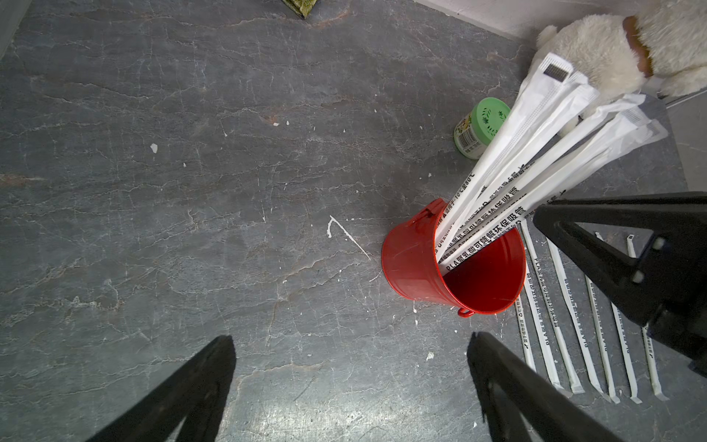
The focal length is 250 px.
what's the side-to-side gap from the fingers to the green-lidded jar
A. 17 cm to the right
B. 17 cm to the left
A
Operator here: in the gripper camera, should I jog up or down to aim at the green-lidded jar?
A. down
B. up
B
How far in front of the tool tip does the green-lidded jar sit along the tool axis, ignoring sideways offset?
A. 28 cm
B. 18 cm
A
